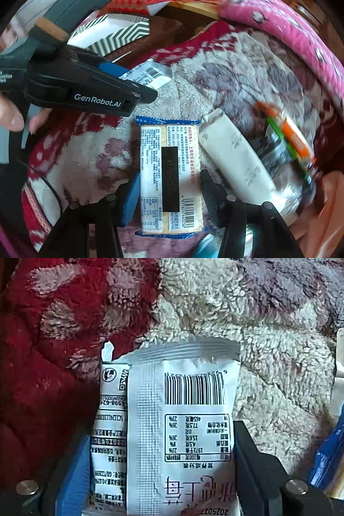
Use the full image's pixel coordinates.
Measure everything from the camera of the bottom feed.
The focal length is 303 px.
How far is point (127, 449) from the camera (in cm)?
10.1
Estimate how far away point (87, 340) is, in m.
0.138
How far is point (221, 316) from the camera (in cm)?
13.8
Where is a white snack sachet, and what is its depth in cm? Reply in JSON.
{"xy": [163, 441], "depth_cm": 10.2}
